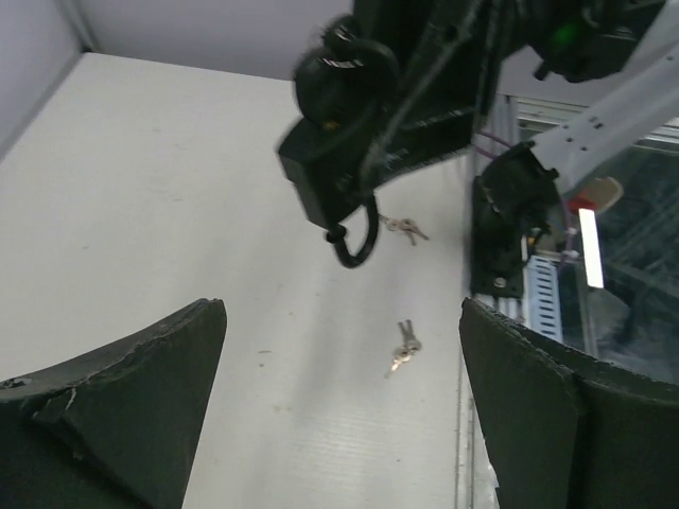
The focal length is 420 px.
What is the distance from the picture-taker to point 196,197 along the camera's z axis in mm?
601

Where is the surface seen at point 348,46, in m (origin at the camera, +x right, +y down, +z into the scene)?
(0.004, -0.090, 0.174)

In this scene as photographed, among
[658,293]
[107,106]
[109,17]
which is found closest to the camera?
[658,293]

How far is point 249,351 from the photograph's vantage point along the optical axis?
1.624 feet

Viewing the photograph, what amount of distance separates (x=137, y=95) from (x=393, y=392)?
0.633 meters

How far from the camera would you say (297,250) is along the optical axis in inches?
22.30

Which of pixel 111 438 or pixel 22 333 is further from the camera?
pixel 22 333

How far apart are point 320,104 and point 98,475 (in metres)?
0.148

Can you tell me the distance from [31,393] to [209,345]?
0.231 ft

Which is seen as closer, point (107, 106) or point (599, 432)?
point (599, 432)

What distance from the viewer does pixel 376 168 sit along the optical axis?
0.201m

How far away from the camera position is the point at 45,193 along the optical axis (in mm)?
592

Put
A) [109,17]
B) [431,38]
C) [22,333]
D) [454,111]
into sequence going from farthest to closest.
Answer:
1. [109,17]
2. [22,333]
3. [454,111]
4. [431,38]

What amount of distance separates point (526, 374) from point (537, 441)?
0.014 meters

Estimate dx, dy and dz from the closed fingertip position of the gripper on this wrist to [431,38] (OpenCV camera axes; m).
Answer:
(0.042, -0.121, 0.043)

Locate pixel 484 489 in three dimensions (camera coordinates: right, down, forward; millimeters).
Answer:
(153, 245, 437)

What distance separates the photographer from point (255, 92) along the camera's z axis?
718mm

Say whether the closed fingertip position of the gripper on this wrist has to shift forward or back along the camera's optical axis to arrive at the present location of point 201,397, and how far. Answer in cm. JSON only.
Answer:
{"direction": "back", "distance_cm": 2.3}

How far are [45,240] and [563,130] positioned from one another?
2.185 ft

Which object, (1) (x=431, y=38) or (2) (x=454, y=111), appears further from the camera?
(2) (x=454, y=111)

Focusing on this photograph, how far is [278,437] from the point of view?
0.450 meters

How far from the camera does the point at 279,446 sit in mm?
445

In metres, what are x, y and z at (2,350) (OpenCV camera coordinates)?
(-0.394, 0.107, 0.480)

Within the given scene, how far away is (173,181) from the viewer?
0.613 metres

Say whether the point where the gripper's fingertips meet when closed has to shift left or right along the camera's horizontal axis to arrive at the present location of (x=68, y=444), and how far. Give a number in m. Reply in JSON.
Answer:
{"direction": "left", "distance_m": 0.044}

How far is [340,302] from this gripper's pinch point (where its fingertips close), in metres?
0.385

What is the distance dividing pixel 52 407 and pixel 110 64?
854mm
